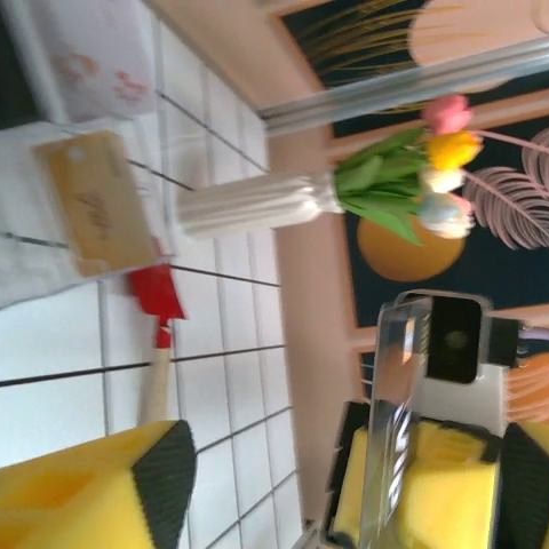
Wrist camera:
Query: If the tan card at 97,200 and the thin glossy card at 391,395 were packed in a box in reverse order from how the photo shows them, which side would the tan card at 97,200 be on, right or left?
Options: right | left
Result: right
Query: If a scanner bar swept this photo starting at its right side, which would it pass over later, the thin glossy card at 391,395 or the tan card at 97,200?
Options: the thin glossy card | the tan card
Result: the tan card
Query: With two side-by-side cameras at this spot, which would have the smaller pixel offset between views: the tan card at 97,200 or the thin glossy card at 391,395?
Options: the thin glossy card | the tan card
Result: the tan card
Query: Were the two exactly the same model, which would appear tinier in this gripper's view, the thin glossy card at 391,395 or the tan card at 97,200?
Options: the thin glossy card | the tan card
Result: the tan card
